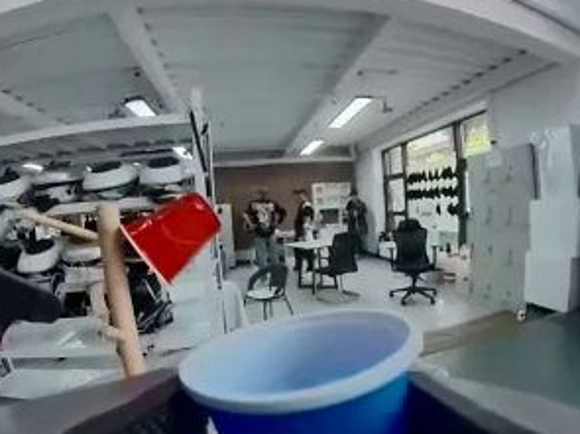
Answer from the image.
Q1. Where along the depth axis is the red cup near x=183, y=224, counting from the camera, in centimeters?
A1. 26 centimeters.

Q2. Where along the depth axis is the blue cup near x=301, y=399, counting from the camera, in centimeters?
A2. 5 centimeters.

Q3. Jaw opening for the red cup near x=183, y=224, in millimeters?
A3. 54 millimeters.

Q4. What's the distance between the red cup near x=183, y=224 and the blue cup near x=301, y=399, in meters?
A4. 0.24 meters.

